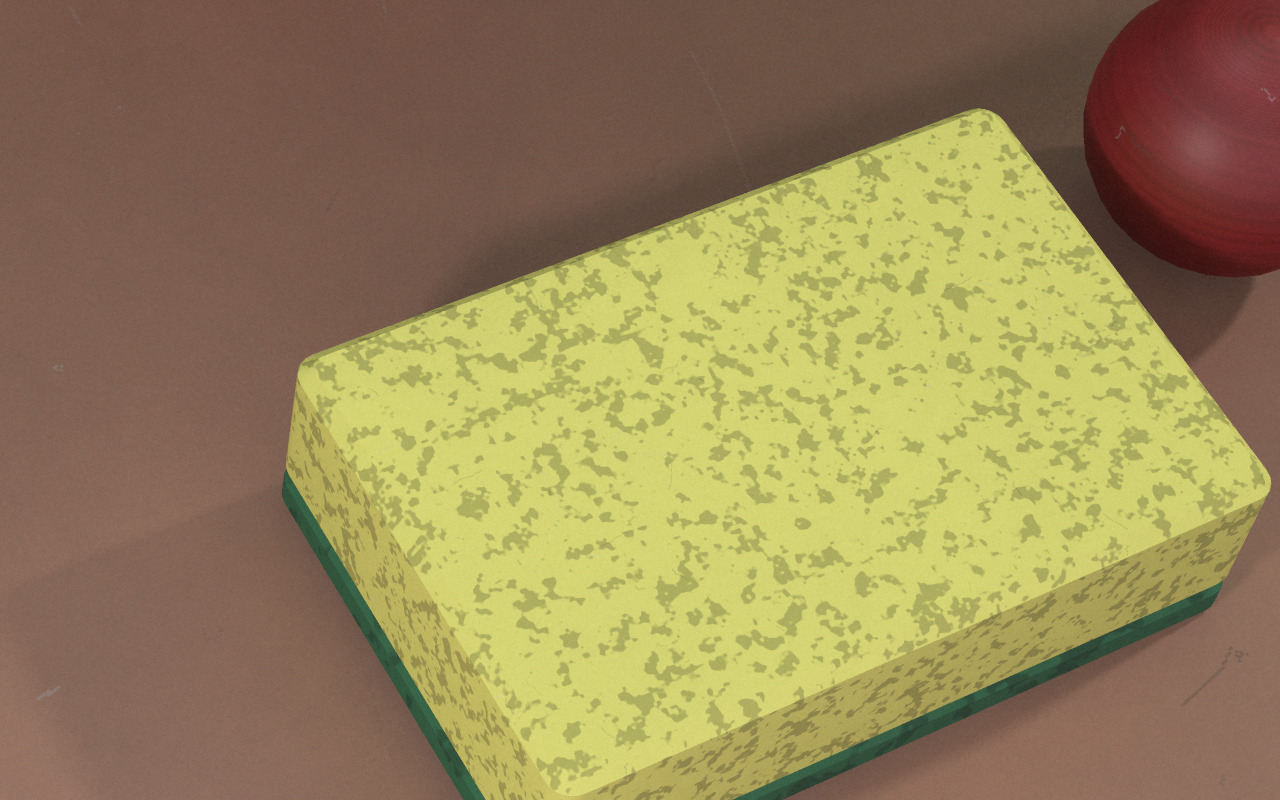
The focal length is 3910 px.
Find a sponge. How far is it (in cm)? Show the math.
Position in the image: (768, 482)
Edge pixels: (369, 643), (1171, 344)
Span in pixels = sqrt((1171 - 369)**2 + (643 - 344)**2) = 856 px
Real span ~ 11.5 cm
Distance = focal length * real span / span in pixels = 3910 * 11.5 / 856 = 52.5 cm
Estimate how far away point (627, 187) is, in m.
0.568
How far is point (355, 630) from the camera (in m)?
0.517
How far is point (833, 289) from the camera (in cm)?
52.3
